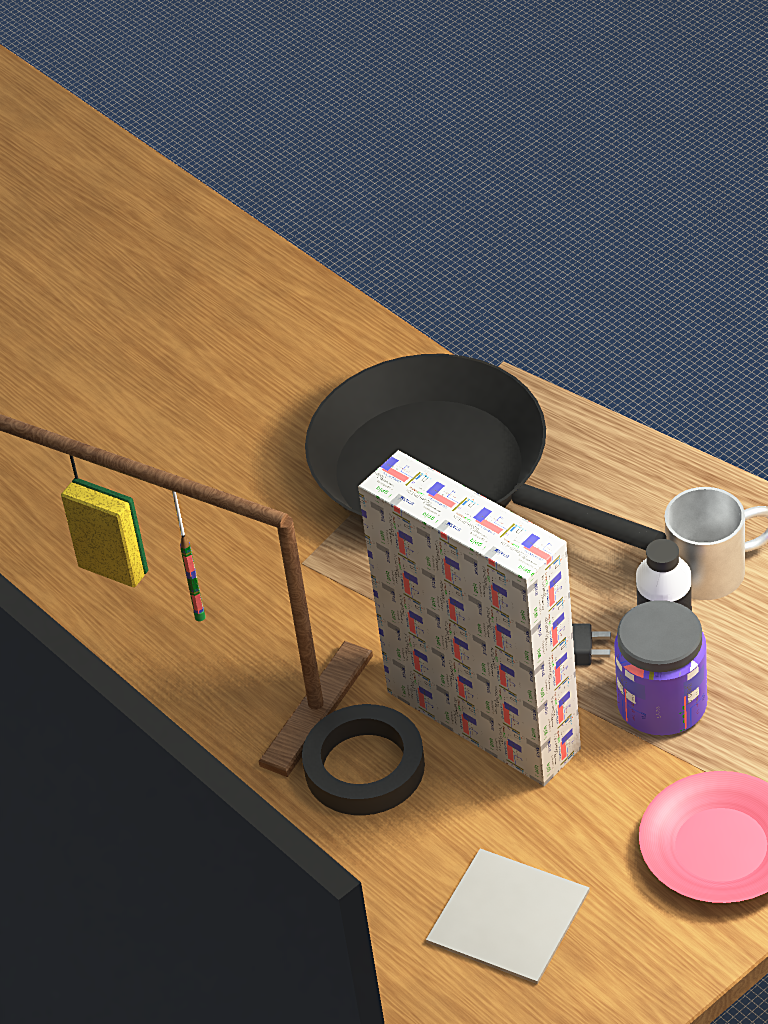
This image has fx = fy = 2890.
A string stretched from the mug near x=712, y=538 to point x=684, y=673 would measure 0.25 m.
The depth of the box near x=473, y=615 is 2.50 m.
The mug near x=712, y=538 appears at a camera distance of 2.79 m.
Seen from the camera, point x=327, y=472 lies at a depth of 2.88 m.
The distance between the lens and the tile near x=508, y=915 is 2.51 m.
Point x=684, y=673 sits 2.57 m from the camera.
From where the picture was taken, the jar near x=661, y=668 is about 2.57 m away.
Point x=225, y=354 appears at a camera distance of 3.04 m.
